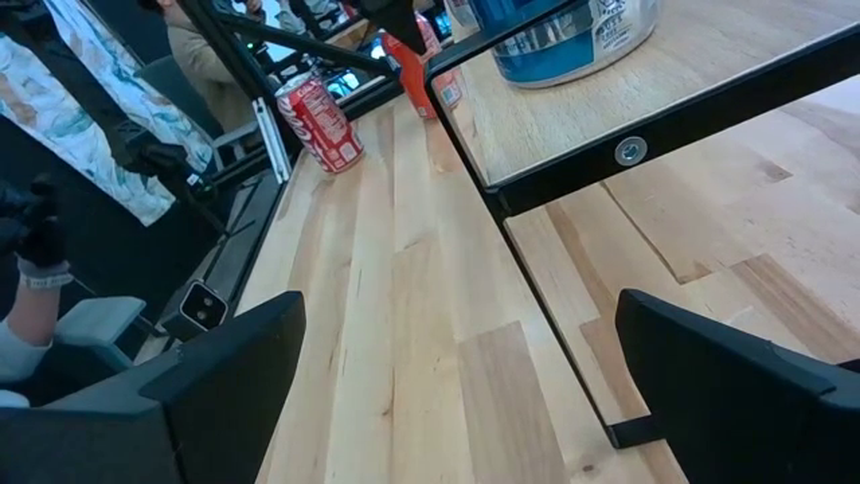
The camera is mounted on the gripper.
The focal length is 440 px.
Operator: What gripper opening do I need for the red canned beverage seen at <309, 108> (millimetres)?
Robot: 68
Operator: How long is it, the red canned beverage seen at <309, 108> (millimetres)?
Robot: 133
